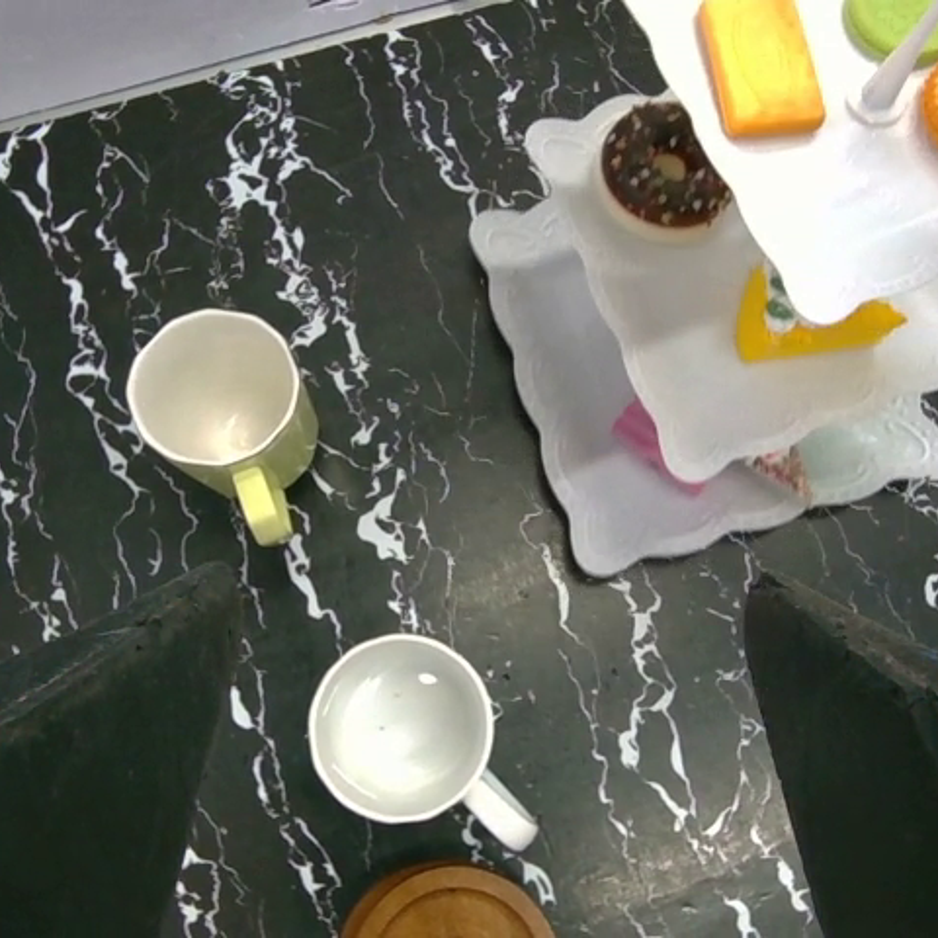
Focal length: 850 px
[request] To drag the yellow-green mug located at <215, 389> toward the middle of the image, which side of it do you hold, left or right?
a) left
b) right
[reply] b
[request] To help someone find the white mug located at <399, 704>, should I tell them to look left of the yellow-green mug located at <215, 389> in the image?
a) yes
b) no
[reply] b
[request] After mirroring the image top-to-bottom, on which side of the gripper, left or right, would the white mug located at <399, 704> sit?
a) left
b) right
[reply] a
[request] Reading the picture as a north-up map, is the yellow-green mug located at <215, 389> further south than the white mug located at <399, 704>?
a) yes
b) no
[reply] b
